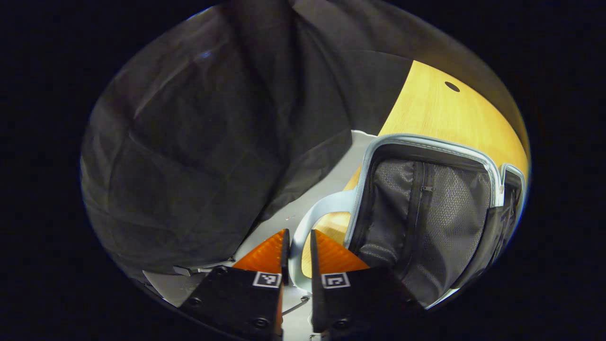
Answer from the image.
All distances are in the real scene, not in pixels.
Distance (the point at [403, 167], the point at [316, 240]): 157 mm
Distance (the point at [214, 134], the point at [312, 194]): 756 mm
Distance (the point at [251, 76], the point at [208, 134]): 217 mm
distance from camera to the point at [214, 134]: 353 mm
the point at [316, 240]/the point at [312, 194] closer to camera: The point at [316, 240]
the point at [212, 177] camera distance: 424 mm
